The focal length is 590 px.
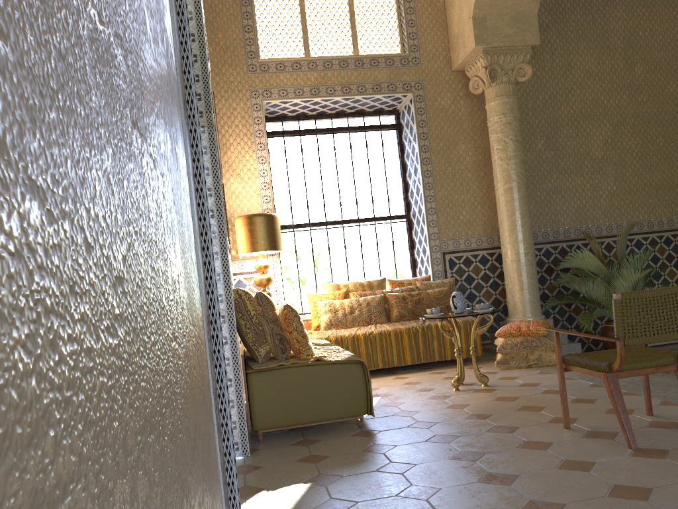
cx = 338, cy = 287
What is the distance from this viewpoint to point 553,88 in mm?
11489

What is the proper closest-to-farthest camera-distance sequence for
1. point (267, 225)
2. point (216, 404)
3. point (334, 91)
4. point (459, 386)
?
point (216, 404) → point (459, 386) → point (267, 225) → point (334, 91)

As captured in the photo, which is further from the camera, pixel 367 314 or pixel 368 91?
pixel 368 91

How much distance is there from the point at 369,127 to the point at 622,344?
831 centimetres

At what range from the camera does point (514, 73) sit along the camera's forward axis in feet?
34.0

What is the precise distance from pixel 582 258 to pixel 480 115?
3325 mm

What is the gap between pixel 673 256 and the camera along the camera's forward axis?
466 inches

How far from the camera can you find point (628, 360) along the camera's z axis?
4.77 metres

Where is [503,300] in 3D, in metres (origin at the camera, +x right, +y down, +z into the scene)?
(3.15, 0.25, 11.24)

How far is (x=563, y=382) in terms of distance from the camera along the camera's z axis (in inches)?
207

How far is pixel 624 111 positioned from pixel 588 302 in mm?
4213

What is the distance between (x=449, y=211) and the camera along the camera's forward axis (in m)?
11.1

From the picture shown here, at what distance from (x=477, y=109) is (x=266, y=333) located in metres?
7.24

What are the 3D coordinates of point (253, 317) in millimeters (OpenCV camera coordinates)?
(-891, 319, 6142)

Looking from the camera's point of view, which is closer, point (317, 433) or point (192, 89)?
point (192, 89)

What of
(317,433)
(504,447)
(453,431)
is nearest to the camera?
(504,447)

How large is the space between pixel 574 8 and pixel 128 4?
1285cm

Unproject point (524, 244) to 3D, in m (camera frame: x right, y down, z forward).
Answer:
(3.26, -0.76, 10.33)

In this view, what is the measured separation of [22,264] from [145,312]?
41cm

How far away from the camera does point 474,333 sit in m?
7.66

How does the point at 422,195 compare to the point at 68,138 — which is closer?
the point at 68,138

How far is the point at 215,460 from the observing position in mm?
1659

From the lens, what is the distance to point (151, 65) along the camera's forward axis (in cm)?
110
